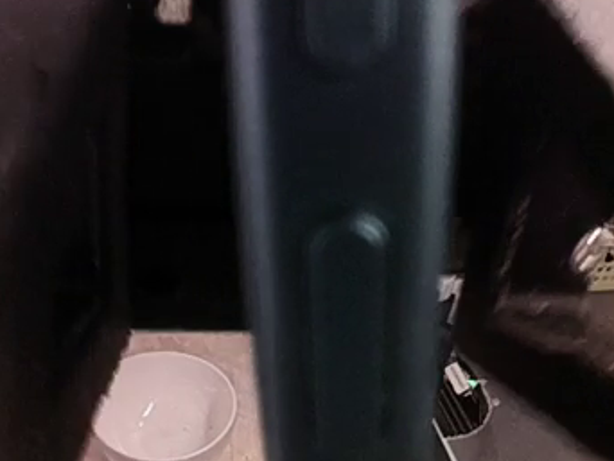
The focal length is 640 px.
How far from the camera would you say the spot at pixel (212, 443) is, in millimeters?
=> roughly 445 mm
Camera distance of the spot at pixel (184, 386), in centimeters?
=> roughly 51.6 cm
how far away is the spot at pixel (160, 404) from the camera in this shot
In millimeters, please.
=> roughly 507 mm
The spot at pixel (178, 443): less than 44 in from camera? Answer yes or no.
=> yes
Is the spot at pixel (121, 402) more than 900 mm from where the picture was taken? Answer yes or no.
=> no
